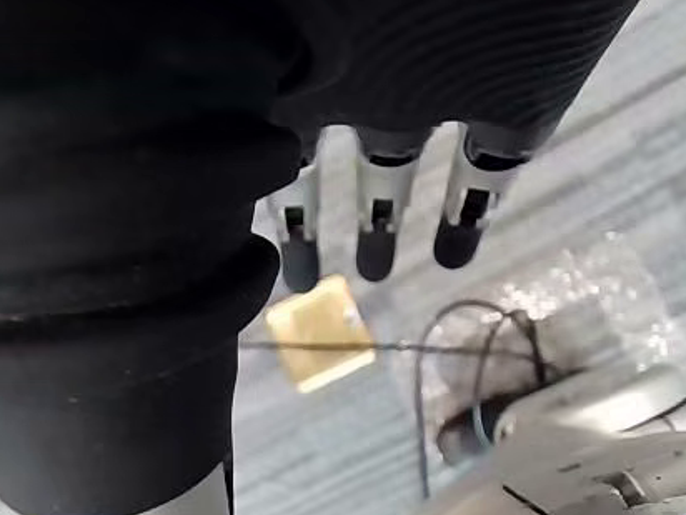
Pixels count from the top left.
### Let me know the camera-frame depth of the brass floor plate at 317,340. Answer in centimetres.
The camera is 65.6 centimetres from the brass floor plate at 317,340.

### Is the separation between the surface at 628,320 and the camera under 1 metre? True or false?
true

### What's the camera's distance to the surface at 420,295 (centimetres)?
About 63.9 centimetres from the camera.

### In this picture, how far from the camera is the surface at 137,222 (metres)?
That's 0.042 metres.

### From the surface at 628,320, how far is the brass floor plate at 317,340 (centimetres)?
I'd say 38.3 centimetres.

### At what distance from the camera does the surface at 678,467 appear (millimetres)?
That's 163 millimetres.

